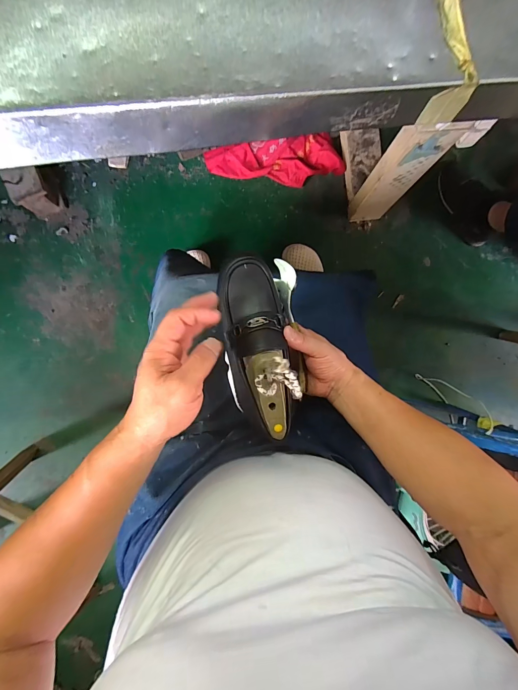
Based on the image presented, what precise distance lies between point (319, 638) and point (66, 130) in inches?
18.87

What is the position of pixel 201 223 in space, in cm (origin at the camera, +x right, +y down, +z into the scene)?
(-18.2, -38.5, 101.8)

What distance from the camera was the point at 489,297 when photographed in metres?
1.03

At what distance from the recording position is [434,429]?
36.2 centimetres

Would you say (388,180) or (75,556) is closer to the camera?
(75,556)

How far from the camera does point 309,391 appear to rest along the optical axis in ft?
1.43

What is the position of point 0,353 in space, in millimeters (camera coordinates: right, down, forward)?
(-780, 27, 973)

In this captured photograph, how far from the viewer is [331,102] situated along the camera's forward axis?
328 millimetres

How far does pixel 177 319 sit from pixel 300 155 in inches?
35.61

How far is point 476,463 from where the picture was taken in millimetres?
335

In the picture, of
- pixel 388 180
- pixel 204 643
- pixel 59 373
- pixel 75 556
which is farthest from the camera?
pixel 59 373

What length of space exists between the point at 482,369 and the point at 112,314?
1.19 m

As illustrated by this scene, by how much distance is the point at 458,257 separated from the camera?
1023 millimetres

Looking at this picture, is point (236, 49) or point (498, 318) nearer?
point (236, 49)

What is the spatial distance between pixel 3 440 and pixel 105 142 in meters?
1.03

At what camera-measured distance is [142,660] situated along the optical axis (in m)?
0.20

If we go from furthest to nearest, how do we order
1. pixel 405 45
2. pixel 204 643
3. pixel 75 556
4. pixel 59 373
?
1. pixel 59 373
2. pixel 405 45
3. pixel 75 556
4. pixel 204 643

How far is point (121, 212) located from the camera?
1.01 meters

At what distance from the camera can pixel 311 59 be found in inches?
12.72

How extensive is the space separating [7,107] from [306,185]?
845 millimetres

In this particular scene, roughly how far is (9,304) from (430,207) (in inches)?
53.00

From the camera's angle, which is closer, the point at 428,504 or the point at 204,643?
the point at 204,643

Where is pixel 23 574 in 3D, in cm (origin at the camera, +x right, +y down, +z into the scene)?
(-18.7, 18.2, 25.5)
